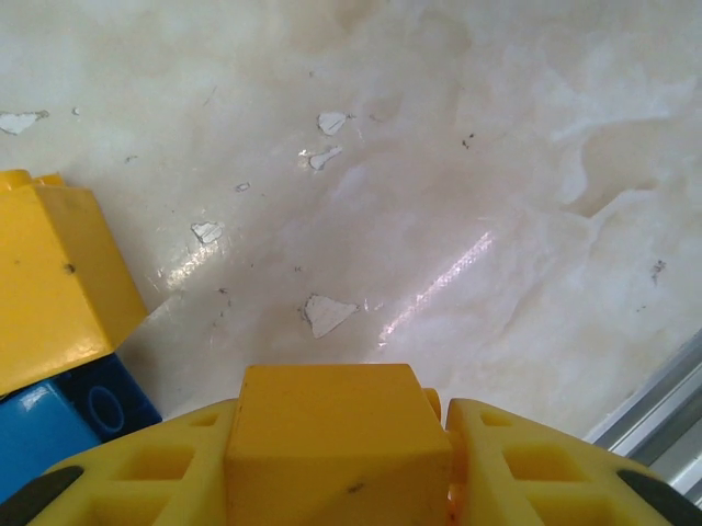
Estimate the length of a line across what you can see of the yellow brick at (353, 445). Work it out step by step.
Physical size ≈ 3.8 cm
Endpoints: (228, 445), (450, 445)
Apparent size = 450 - 228 = 222 px
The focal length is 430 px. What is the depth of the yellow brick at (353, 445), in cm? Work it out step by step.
Depth = focal length × physical size / apparent size = 430 × 3.8 / 222 = 7.4 cm
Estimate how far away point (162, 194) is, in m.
0.12
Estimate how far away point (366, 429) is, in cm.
7.7
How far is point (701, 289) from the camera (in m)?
0.16
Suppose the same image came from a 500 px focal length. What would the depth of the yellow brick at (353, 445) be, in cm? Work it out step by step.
Depth = focal length × physical size / apparent size = 500 × 3.8 / 222 = 8.6 cm
